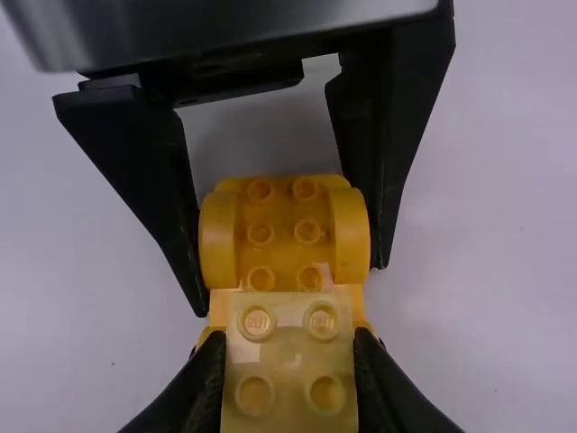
Prompt: Camera distance of the pale yellow two-by-two block located at (288, 366)?
Options: 2.7 centimeters | 15.8 centimeters | 8.8 centimeters | 4.9 centimeters
Response: 8.8 centimeters

